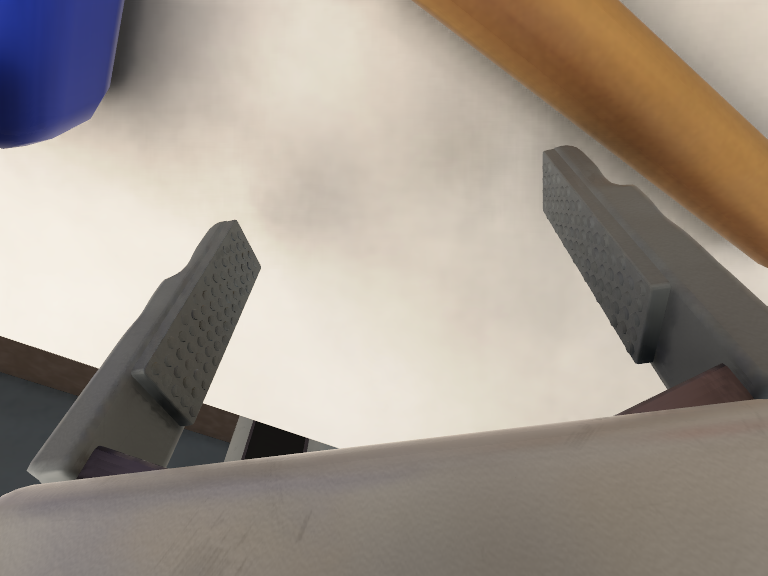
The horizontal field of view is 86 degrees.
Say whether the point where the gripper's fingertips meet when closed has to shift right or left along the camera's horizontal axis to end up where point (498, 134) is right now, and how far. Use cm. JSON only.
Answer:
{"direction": "right", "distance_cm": 4.1}

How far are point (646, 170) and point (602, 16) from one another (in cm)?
5.3

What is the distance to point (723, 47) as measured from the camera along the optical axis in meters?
0.134

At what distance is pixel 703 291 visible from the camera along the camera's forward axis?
7.0cm

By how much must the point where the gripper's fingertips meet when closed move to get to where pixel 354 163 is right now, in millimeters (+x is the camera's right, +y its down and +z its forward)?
(-13, -23, 16)

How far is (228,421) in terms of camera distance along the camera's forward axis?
160.1 cm

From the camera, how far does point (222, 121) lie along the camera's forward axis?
15.2 cm

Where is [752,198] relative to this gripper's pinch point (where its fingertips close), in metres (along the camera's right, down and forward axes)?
(0.120, -0.004, -0.009)

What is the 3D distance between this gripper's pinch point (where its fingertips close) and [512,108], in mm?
59

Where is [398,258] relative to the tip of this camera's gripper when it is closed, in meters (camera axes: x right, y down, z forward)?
(0.005, 0.012, 0.044)

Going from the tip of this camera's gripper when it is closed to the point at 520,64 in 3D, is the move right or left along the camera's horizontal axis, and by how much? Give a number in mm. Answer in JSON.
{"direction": "right", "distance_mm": 37}

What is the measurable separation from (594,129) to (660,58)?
0.023 metres

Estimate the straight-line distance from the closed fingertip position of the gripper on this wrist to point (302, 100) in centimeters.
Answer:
5.1

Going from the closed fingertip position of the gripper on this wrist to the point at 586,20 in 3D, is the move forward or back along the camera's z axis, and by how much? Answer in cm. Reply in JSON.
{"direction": "back", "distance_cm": 3.8}

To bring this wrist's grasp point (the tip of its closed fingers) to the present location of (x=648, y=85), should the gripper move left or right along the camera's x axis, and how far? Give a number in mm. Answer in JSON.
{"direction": "right", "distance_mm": 72}

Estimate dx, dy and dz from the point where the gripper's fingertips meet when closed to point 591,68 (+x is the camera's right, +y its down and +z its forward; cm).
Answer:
(5.5, -3.4, -3.2)

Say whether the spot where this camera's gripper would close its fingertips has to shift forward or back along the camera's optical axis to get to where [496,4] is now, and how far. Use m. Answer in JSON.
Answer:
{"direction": "back", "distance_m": 0.040}

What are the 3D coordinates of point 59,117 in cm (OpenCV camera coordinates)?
(-9.0, -4.7, 11.4)

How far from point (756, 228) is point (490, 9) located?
0.396ft

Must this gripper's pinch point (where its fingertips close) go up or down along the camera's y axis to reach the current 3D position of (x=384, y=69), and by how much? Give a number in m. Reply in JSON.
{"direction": "up", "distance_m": 0.049}
